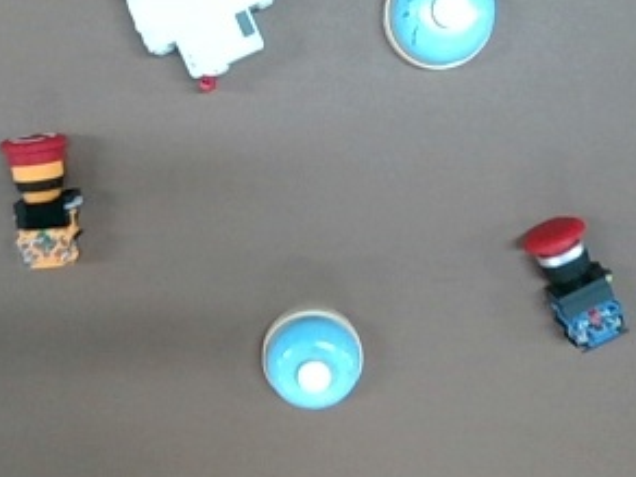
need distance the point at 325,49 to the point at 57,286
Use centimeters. 22.2 cm
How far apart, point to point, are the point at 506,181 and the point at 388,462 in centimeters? 20.0 cm
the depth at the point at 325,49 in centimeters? 50.8 cm
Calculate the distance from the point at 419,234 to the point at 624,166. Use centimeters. 13.2 cm
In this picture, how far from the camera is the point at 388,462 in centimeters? 55.8 cm
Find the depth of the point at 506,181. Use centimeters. 52.7 cm
